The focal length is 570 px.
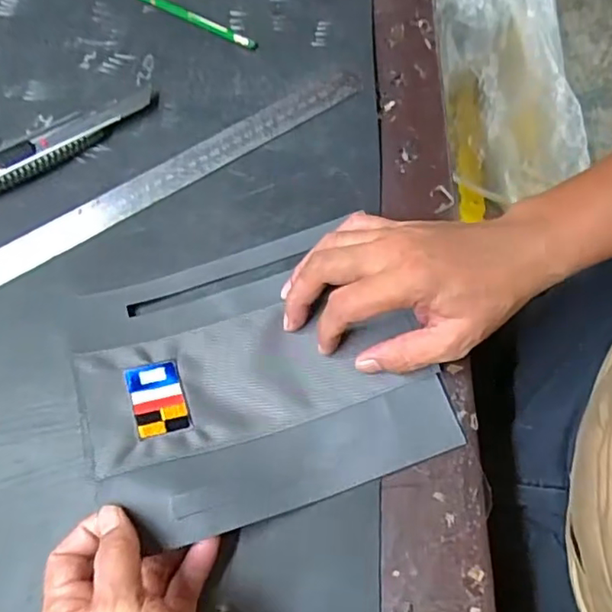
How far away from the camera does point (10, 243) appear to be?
1.413 feet

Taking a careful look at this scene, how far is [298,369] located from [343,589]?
131 millimetres

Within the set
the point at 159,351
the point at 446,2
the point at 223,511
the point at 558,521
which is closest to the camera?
the point at 223,511

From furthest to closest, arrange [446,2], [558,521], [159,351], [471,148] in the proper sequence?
[471,148]
[446,2]
[558,521]
[159,351]

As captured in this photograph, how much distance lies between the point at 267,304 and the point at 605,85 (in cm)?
139.3

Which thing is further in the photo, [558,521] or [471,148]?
[471,148]

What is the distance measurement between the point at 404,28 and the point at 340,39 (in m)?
0.059

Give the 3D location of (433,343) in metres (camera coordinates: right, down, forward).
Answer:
(0.078, 0.023, 0.347)

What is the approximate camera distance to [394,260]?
33.9 centimetres

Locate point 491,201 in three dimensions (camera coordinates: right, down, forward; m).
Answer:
(0.430, -0.242, 1.304)

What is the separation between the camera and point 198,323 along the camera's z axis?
38.9cm

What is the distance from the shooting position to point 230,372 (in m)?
0.378

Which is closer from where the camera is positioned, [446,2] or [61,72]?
[61,72]

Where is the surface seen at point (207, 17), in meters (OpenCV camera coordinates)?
(-0.085, -0.251, 0.490)

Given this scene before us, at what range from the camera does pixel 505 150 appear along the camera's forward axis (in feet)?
4.235

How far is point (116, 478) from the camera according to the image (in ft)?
1.074

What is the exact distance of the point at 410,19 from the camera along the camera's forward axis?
491 mm

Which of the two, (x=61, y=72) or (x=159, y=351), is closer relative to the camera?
(x=159, y=351)

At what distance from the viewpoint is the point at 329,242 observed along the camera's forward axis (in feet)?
1.202

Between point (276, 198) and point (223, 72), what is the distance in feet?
0.420

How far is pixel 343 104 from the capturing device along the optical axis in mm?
448

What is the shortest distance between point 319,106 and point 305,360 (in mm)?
209

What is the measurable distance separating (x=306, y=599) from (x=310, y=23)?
0.443 meters
